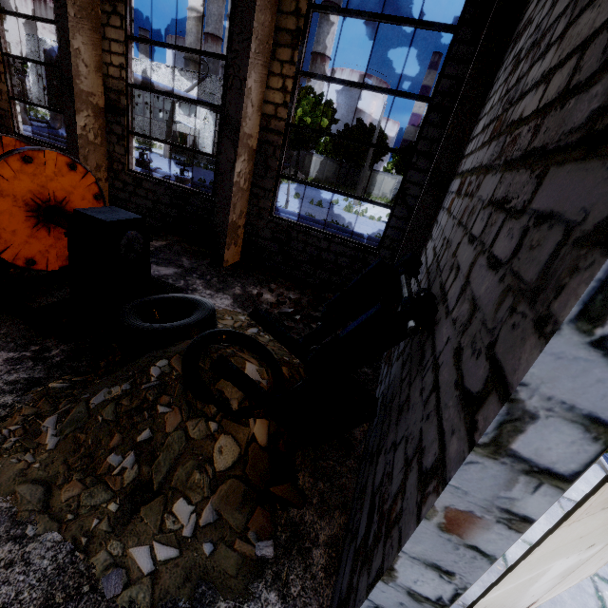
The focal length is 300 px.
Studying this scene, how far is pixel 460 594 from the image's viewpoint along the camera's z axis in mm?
1335

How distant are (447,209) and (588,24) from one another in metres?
2.93

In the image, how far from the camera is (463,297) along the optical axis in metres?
1.91

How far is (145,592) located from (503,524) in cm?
246

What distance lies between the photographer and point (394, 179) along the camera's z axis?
4384 cm

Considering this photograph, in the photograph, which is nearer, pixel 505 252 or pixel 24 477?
pixel 505 252

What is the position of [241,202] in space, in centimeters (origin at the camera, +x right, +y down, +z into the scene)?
(-152, -247, 741)

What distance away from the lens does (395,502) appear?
66.9 inches

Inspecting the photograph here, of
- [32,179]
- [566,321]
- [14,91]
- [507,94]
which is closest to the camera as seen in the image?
[566,321]

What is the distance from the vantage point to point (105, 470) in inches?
109

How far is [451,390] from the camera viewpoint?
1.49m

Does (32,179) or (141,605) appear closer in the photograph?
(141,605)

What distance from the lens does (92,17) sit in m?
7.17

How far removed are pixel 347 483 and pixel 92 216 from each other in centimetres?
474

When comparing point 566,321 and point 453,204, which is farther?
point 453,204

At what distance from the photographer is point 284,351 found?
496 centimetres

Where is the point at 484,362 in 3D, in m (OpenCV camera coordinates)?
(0.74, 0.24, 1.24)

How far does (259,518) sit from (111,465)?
1440 mm

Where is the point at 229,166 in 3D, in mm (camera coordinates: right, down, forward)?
(-1641, -3020, 6688)

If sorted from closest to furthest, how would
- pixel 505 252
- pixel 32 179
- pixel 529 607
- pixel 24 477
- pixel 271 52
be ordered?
1. pixel 505 252
2. pixel 529 607
3. pixel 24 477
4. pixel 32 179
5. pixel 271 52

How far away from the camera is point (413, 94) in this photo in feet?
19.1

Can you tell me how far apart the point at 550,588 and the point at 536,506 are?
1.95 meters

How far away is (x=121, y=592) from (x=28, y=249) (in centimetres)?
499
